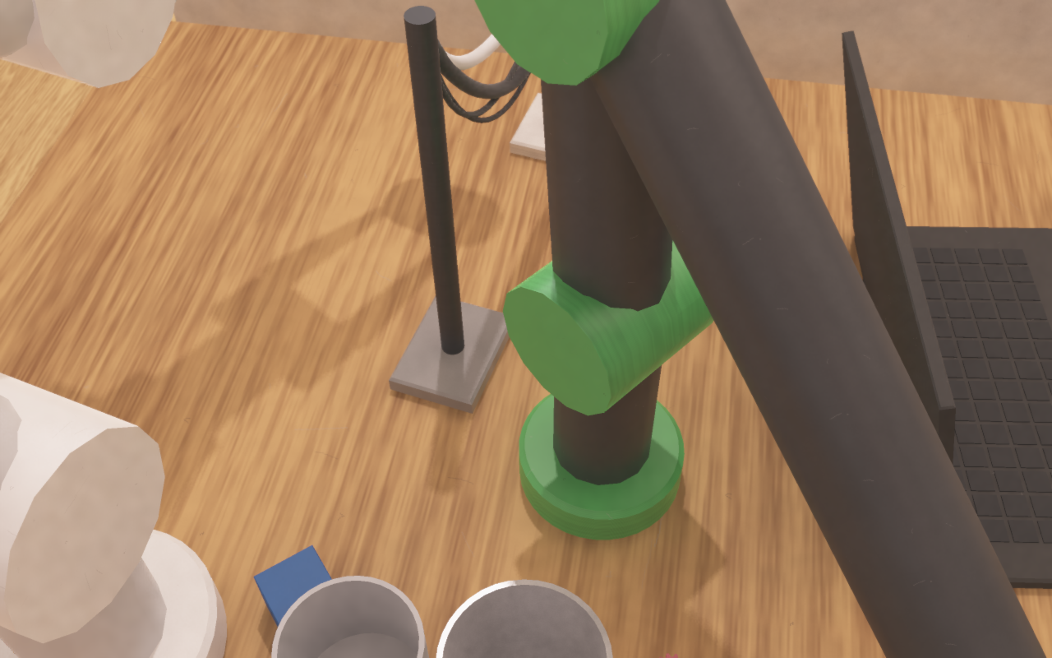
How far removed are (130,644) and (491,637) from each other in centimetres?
20.4

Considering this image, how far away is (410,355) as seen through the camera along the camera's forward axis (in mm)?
802

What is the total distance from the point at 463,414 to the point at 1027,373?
412 mm

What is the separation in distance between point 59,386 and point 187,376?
94mm

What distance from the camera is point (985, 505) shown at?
71.9 centimetres

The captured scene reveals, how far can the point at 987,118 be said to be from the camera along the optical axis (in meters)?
0.99

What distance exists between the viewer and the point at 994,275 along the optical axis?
848mm

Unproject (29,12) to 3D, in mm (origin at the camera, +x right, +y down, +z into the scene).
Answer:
(-234, -149, 510)

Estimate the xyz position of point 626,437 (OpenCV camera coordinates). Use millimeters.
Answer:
(62, 67, 668)

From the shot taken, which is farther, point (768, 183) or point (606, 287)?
point (606, 287)

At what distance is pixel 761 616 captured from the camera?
0.69m

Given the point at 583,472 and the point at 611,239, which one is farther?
the point at 583,472

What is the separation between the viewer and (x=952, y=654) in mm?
469

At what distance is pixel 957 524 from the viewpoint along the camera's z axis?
46.5 cm

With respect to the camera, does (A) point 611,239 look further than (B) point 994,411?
No

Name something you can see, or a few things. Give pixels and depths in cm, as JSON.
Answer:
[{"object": "laptop", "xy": [975, 338], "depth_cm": 81.0}]

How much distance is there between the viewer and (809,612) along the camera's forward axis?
0.69 meters

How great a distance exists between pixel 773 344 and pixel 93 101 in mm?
793
